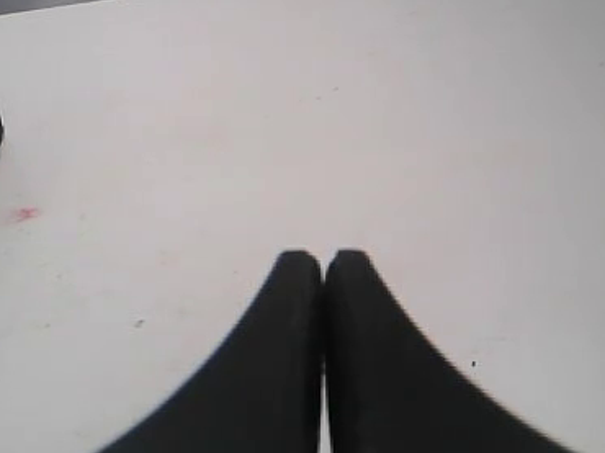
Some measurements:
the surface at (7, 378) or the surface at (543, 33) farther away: The surface at (543, 33)
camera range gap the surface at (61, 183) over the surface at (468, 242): 97 mm
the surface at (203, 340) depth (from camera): 375 mm
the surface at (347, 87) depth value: 524 mm
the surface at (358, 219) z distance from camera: 420 mm
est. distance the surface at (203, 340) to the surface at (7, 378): 90 mm
